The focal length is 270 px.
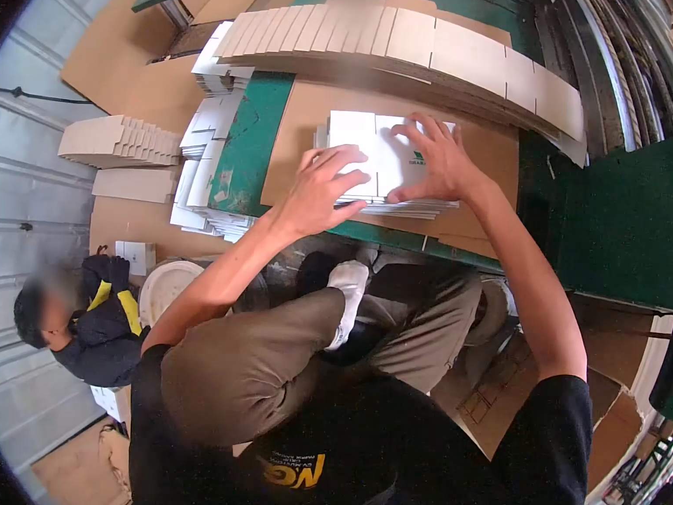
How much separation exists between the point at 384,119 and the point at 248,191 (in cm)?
28.2

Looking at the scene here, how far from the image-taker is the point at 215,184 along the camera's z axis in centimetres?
49.7

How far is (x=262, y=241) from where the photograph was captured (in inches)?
13.32

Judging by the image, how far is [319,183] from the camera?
337 mm

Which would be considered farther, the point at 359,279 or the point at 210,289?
the point at 359,279

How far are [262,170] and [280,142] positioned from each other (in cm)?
6.7

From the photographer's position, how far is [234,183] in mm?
494

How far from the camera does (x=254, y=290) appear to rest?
902 millimetres

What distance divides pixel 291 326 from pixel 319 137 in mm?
302

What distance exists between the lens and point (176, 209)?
778mm

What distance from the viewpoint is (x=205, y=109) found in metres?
0.776

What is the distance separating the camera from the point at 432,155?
13.60 inches

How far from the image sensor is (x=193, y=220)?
0.778m

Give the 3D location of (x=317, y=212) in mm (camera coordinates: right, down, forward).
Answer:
(-25, -52, 354)

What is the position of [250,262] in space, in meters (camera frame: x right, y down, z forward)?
(-0.110, 0.013, 0.333)

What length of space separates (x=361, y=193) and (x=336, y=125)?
11.6 cm

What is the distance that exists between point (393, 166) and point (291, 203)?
17.1 centimetres

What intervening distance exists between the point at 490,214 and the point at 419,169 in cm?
12.7

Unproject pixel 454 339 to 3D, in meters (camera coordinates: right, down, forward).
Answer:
(0.276, 0.209, 0.568)

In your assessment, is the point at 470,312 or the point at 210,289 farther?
the point at 470,312
